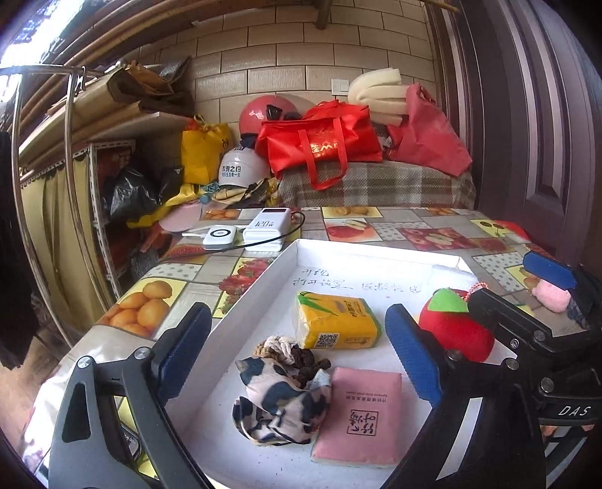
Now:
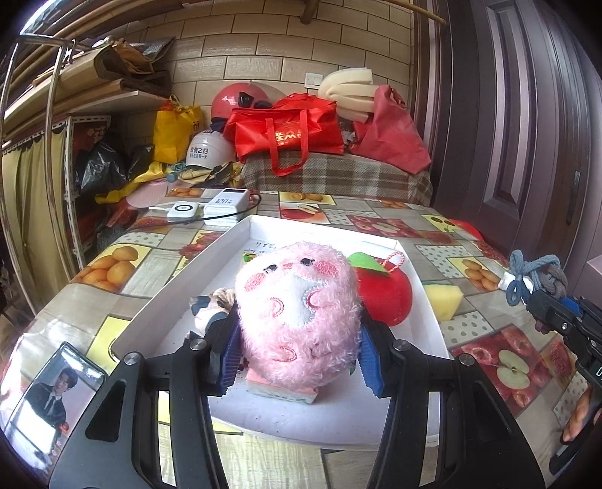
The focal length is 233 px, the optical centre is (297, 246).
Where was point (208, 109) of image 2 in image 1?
[236, 125]
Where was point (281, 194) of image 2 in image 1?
[324, 210]
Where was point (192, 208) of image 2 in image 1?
[230, 232]
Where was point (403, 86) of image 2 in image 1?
[430, 83]
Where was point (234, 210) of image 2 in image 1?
[277, 233]
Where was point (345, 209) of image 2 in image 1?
[394, 222]
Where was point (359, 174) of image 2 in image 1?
[401, 181]
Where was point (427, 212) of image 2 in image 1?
[475, 217]
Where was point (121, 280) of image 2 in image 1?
[154, 322]
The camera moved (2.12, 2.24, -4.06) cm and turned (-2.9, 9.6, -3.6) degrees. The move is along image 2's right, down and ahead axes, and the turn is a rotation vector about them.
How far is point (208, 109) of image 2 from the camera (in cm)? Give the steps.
Match in image 1: (236, 125)
Lens distortion: too large to triangulate
Depth: about 91.1 cm
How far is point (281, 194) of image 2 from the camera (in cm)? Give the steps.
Match in image 1: (324, 210)
Lens distortion: small
Without the rotation = (324, 210) rotated by (2.9, -9.6, 3.6) degrees = (287, 199)
Parallax in x = 287 - 281 = 6 px, too small to triangulate
Depth: about 65.8 cm
